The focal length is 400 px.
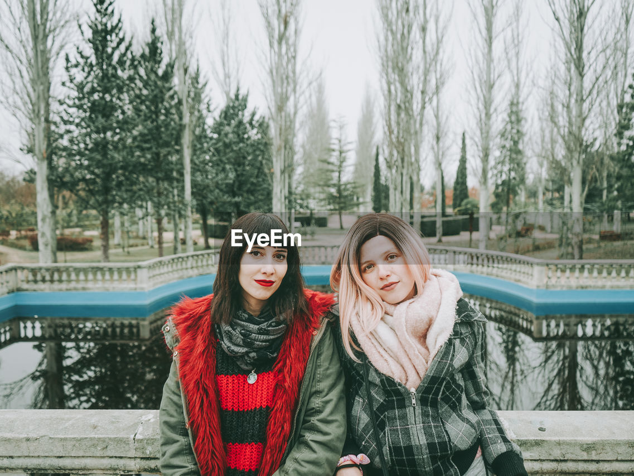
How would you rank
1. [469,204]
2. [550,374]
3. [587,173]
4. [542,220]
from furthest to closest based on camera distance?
[469,204]
[542,220]
[587,173]
[550,374]

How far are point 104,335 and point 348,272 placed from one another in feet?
23.4

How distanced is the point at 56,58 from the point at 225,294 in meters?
12.8

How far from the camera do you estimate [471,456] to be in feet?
4.47

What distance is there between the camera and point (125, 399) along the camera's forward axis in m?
4.72

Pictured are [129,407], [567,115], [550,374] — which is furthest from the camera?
[567,115]

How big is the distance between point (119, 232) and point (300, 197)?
31.3ft

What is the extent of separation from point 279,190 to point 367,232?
1230 cm

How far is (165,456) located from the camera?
4.40ft

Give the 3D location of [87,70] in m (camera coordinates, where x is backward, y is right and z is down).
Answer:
(-12.25, -6.95, -5.09)

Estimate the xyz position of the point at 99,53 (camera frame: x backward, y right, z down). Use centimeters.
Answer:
(-1242, -669, -566)

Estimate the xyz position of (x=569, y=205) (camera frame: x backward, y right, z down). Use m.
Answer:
(-16.71, 10.58, -1.38)

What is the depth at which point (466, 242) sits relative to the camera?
19671 millimetres

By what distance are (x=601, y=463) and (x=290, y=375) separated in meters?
1.17

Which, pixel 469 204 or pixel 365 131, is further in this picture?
pixel 365 131

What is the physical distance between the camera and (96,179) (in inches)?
495

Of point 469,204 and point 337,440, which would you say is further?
point 469,204

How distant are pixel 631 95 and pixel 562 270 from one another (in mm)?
8102

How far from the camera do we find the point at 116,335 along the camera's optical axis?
723cm

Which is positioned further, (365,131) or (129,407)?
(365,131)

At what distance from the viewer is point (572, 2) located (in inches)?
427

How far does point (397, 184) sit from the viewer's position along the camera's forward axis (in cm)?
1648

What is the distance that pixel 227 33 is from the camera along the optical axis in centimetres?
1598
